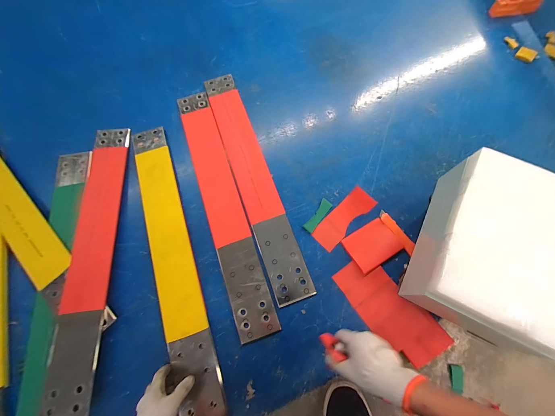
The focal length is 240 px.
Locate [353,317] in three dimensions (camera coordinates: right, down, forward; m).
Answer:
(0.179, 0.257, 0.558)

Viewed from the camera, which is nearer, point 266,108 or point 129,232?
point 129,232

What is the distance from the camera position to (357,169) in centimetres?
67.5

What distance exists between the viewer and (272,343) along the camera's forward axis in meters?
0.545

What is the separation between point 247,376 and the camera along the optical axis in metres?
0.530

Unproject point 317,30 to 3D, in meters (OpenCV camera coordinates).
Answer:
(0.147, -0.644, 0.861)

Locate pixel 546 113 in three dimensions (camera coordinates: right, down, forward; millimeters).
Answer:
(820, -289, 725)

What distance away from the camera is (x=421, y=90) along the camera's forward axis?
0.768 metres

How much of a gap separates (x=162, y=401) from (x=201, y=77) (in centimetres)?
85.6

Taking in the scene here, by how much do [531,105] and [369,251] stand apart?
2.317 ft

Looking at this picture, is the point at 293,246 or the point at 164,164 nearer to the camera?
the point at 293,246

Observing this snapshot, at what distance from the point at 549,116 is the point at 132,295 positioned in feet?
4.218

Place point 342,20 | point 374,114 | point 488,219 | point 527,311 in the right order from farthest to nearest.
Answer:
point 342,20
point 374,114
point 488,219
point 527,311

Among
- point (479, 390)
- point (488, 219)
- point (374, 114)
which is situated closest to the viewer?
point (488, 219)

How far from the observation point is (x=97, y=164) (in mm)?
645

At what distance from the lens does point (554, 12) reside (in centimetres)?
77.9

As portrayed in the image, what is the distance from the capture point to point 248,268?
1.929ft

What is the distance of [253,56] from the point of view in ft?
2.709

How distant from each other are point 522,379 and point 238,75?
42.80 inches

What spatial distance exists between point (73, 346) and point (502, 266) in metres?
0.867

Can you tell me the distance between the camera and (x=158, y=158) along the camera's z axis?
669mm

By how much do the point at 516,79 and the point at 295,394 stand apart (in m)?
1.140

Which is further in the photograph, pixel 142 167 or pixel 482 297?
pixel 142 167
